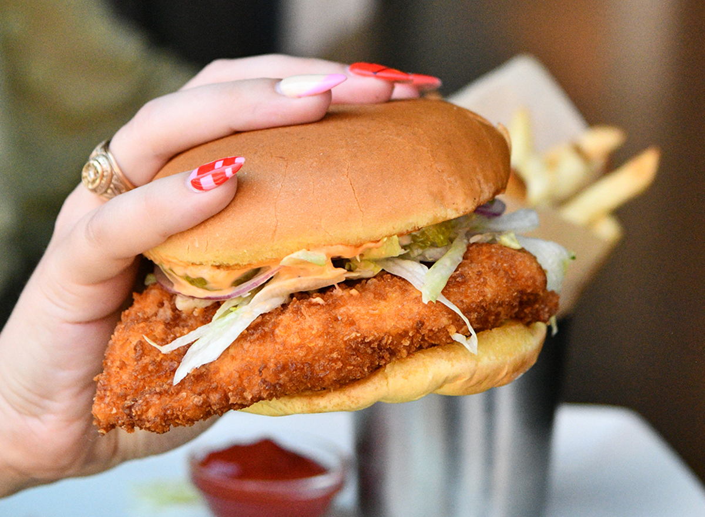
(1) How far is the top bun at 342,182 from where the picture was taken (cm)? Tell me briefly.
Solution: Roughly 27.4 centimeters from the viewpoint.
(2) So how long's the top bun at 342,182 (cm)? Answer in a sentence.
Solution: It's 11.1 centimeters long.
(3) Camera distance of the bottom bun at 426,374 (cm)? Tell me briefly.
Solution: Maybe 28.3 centimeters.
(4) If I drew a straight line from the top bun at 342,182 to the bottom bun at 426,374, how long would it be (cm)? Tell me briefly.
Solution: About 6.3 centimeters.
